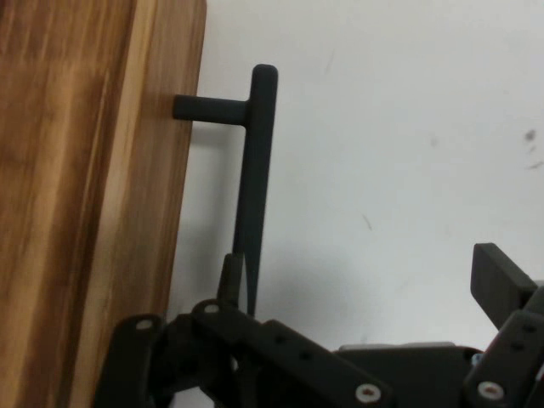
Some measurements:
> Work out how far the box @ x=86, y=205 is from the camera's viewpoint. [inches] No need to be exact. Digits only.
8
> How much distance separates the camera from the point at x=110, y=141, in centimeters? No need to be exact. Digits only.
21
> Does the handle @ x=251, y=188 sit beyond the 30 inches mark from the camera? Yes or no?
no
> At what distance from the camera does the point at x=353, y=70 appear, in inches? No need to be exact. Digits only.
14
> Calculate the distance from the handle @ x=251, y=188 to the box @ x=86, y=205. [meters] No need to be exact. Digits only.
0.09
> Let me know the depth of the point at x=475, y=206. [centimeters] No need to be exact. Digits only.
32
